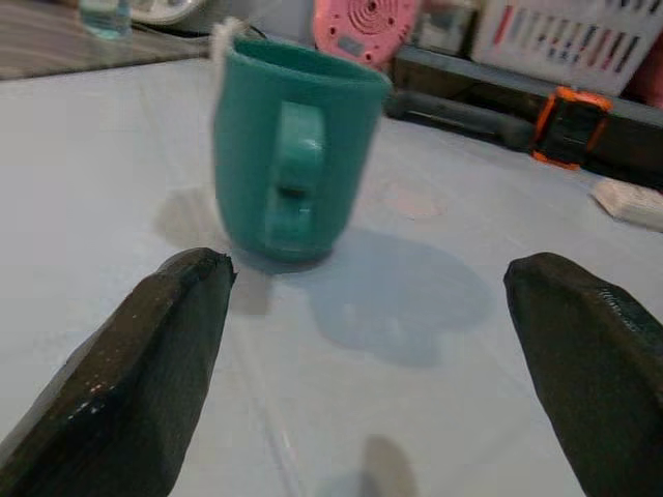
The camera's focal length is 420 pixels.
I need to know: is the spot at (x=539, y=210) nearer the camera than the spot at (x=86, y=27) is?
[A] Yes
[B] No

A

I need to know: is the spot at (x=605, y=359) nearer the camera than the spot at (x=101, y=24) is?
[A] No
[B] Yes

B

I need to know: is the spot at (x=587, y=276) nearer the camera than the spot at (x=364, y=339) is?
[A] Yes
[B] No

A

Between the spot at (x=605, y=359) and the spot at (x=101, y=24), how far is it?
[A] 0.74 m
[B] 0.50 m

A

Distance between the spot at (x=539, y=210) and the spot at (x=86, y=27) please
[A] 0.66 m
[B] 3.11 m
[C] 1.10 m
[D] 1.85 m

A

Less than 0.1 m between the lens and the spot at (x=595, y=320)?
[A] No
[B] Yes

B

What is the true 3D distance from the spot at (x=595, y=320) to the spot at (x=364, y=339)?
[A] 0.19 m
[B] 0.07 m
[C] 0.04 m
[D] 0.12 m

D

